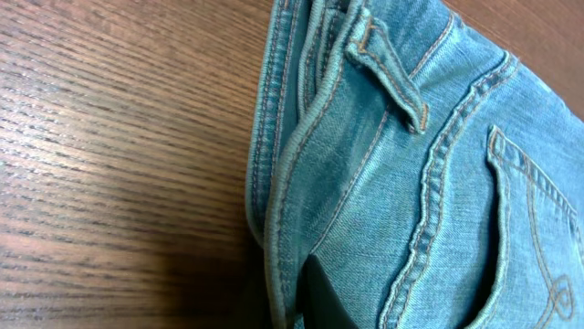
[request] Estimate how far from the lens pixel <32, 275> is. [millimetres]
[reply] 79 millimetres
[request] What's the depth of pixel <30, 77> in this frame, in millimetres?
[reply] 81 millimetres
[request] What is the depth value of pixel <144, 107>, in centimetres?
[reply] 9.3 centimetres
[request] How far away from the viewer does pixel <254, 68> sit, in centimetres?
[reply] 11.1 centimetres
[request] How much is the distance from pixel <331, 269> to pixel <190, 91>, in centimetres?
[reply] 7.9 centimetres
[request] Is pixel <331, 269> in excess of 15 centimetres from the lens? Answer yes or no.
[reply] no
